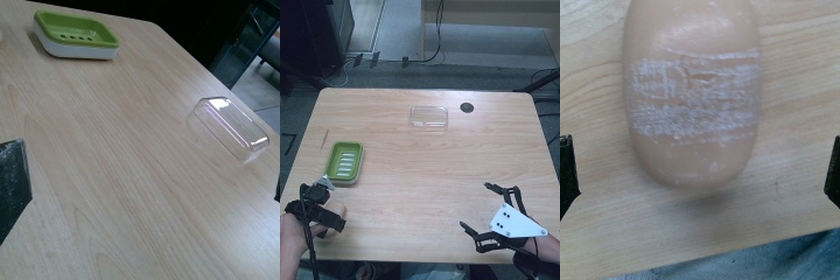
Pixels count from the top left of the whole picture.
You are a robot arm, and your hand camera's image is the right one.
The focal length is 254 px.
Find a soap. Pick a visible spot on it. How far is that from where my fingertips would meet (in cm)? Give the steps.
Where the fingertips would meet: pixel (696, 156), depth: about 11.4 cm
Soap: pixel (692, 93), depth: about 9.7 cm
Ahead = object depth - fingertip depth = 9.7 - 11.4 = -1.7 cm
Right of the fingertips: about -0.3 cm
Down from the fingertips: about -2.5 cm
Straight-line distance = sqrt(ahead^2 + right^2 + down^2) = sqrt((-1.7)^2 + (-0.3)^2 + (-2.5)^2) = 3.0 cm
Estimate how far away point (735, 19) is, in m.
0.094
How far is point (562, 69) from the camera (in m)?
0.121
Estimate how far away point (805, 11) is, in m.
0.113
